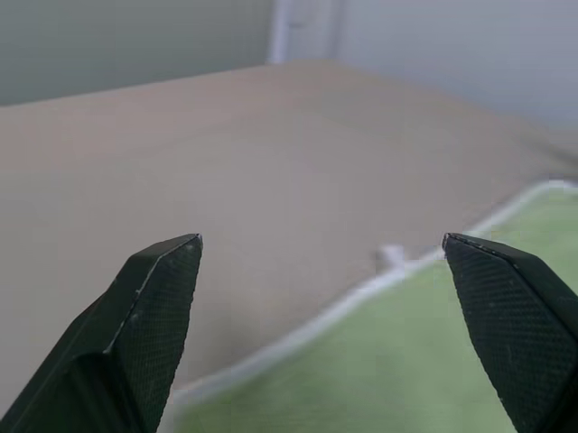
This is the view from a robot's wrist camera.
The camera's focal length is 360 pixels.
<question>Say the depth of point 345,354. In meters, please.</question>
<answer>0.197</answer>
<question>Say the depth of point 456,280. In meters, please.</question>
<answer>0.098</answer>
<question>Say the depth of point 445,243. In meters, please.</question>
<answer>0.104</answer>
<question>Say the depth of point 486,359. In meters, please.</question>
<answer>0.081</answer>
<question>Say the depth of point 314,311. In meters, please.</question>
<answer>0.225</answer>
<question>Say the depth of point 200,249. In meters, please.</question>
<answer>0.104</answer>
